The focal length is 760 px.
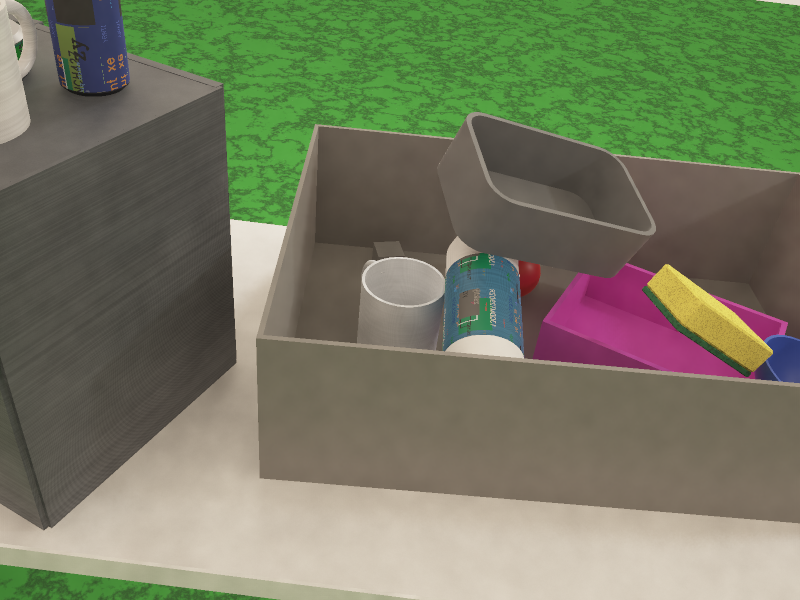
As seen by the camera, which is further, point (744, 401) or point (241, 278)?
point (241, 278)

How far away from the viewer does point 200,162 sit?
0.642 meters

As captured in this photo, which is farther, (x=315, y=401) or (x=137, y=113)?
(x=315, y=401)

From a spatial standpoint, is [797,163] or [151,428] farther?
[797,163]

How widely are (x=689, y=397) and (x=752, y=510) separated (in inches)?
6.73

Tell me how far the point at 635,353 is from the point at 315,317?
0.376 metres

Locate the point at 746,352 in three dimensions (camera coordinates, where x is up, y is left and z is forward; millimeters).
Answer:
(-49, -320, 703)

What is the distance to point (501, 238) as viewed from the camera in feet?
2.420

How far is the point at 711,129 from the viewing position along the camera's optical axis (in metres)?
3.126

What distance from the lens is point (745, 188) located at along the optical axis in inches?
37.32

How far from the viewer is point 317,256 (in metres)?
0.989

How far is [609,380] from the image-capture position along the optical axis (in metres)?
0.615

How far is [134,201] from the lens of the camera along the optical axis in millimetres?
587

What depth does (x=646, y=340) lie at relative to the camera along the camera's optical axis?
909mm

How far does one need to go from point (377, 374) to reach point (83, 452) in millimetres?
259

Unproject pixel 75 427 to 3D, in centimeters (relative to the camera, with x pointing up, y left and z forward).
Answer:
(-10.4, 26.5, 62.0)

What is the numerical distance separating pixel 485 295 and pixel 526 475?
169 millimetres

